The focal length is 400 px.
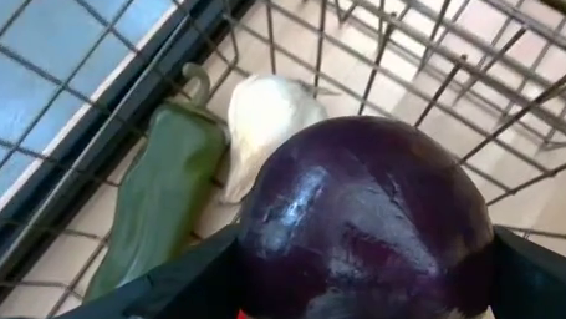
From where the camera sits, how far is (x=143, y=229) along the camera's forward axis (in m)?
0.18

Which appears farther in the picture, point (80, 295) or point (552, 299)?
point (80, 295)

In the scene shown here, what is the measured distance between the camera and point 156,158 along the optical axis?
0.19m

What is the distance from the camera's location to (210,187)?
0.22 m

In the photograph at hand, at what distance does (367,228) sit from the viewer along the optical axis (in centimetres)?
8.0

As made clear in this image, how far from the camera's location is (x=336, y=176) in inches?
3.37

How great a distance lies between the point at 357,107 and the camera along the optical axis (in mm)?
217

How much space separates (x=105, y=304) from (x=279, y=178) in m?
0.04

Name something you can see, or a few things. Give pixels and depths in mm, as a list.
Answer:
- round purple onion (363, 246): 80 mm
- white garlic (265, 115): 178 mm

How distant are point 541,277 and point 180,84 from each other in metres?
0.20

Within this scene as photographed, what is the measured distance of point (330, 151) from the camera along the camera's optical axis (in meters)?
0.09

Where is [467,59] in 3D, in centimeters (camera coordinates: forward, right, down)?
(21.5, 10.2, -5.6)

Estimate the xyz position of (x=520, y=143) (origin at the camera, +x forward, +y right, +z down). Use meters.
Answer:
(0.202, 0.127, -0.009)

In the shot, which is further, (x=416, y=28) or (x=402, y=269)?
(x=416, y=28)

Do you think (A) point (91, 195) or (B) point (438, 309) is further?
(A) point (91, 195)

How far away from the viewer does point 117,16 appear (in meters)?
0.18

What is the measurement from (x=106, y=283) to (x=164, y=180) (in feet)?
0.17

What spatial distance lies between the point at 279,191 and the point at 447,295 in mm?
42
